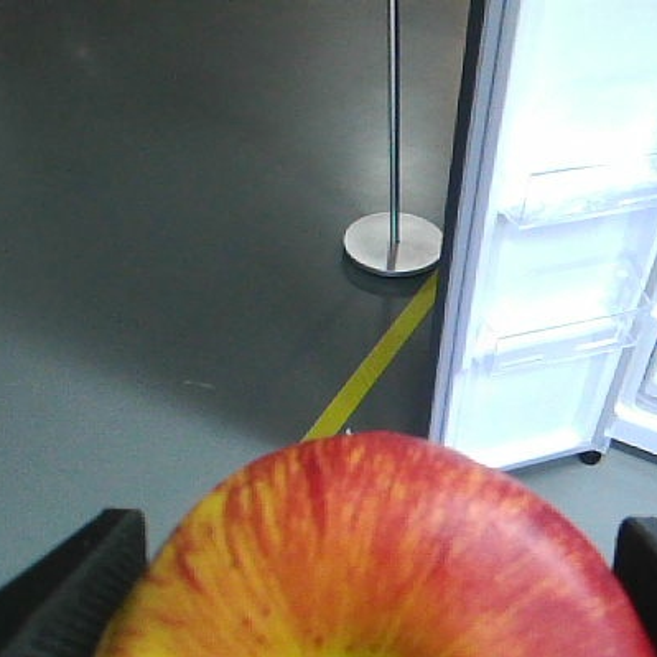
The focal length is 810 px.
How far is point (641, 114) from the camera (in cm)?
107.7
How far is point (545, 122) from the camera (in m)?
1.02
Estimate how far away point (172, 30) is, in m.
3.16
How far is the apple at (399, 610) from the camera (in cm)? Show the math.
True size: about 5.9 cm
Edge pixels: (119, 610), (633, 610)
Size in pixels = 633 - 119 = 514 px
Depth = focal length * true size / size in pixels = 810 * 5.9 / 514 = 9.3 cm
